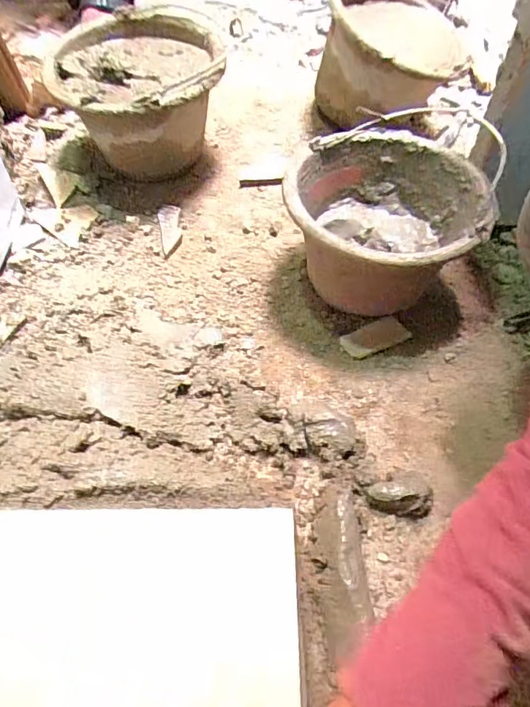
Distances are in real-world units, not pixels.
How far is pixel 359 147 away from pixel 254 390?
36.4 cm

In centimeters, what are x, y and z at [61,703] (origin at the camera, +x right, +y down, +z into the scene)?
(-16.3, 28.0, 38.8)

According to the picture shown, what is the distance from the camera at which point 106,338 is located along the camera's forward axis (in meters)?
0.61

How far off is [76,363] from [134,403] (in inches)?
3.79

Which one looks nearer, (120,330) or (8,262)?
(120,330)

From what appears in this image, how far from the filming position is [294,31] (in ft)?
3.90

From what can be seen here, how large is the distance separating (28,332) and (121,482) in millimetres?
264

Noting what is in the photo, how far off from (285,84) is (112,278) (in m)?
0.72

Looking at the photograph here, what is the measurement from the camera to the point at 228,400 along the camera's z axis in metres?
0.56

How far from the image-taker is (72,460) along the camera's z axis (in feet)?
1.66

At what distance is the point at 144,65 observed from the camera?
70.9 centimetres

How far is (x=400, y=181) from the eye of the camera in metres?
0.67

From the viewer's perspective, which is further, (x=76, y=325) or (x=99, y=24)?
(x=99, y=24)

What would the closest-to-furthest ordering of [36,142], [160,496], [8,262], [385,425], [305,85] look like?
[160,496] < [385,425] < [8,262] < [36,142] < [305,85]

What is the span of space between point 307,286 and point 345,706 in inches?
20.95

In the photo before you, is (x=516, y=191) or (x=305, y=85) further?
(x=305, y=85)

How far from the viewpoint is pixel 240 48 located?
1.12m

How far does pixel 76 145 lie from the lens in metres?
0.82

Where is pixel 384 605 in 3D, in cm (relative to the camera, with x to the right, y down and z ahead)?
(11.3, 23.8, 45.7)

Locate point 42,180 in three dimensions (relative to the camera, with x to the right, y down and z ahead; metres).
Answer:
(-0.370, -0.287, 0.805)

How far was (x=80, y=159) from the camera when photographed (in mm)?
824

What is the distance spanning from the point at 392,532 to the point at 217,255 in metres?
0.46

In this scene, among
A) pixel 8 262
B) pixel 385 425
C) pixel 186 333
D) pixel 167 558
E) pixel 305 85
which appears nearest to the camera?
pixel 167 558
